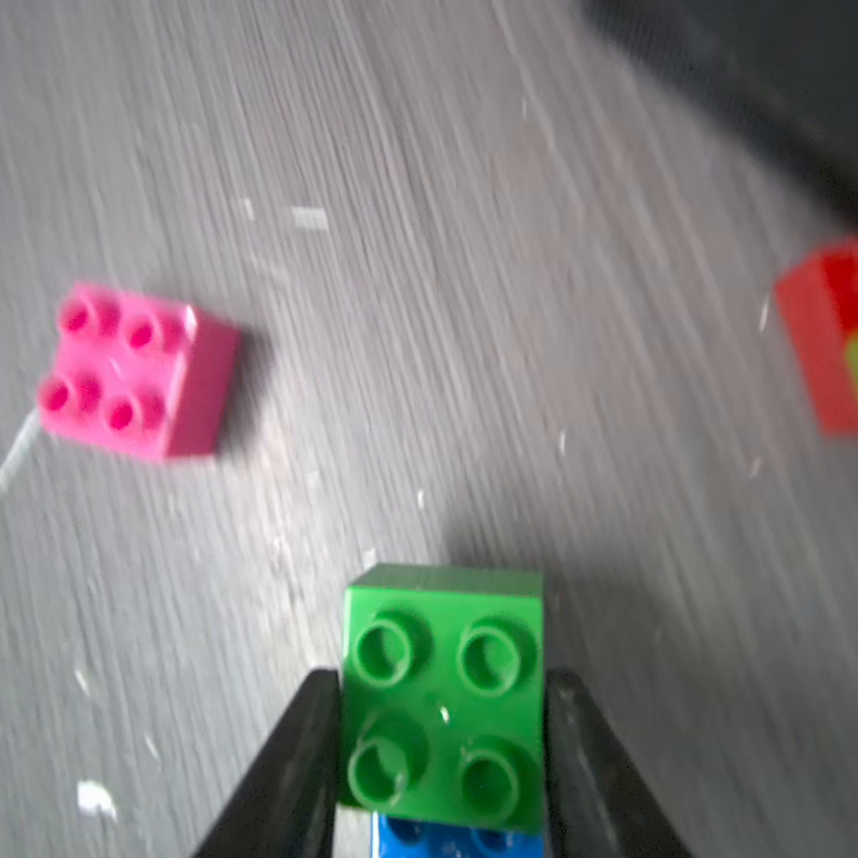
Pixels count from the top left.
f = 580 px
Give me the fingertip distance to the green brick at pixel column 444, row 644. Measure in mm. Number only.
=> 14
